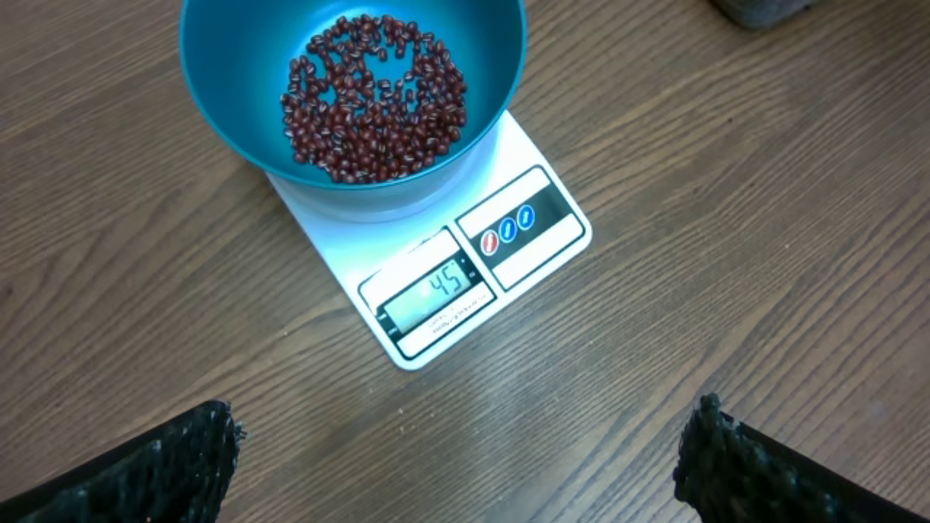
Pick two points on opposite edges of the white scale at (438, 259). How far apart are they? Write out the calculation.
Actual span: about 15.1 cm
Edges: (336, 278), (532, 145)
Span in pixels = sqrt((532 - 336)^2 + (278 - 145)^2) = 237 px
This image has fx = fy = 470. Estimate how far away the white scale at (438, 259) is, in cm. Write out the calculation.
Depth = focal length * actual span / span in pixels = 470 * 15.1 / 237 = 29.9 cm
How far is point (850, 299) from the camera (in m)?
0.325
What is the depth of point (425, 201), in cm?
28.8
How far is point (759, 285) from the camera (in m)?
0.324
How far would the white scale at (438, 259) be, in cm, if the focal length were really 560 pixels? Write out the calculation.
Depth = focal length * actual span / span in pixels = 560 * 15.1 / 237 = 35.7 cm
